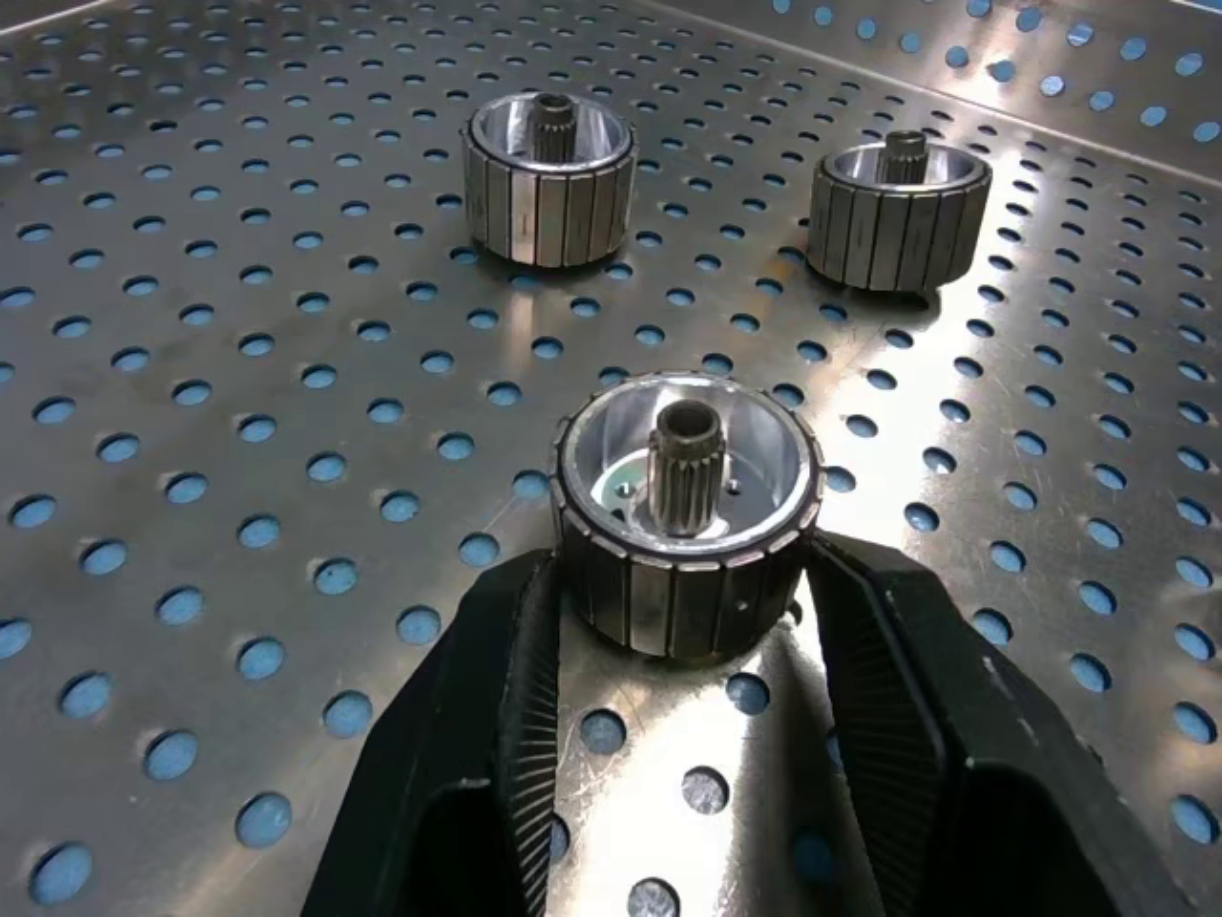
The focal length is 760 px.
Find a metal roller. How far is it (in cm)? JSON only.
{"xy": [898, 205], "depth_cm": 16.3}
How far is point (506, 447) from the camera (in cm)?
14.0
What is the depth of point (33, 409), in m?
0.134
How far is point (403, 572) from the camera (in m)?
0.120
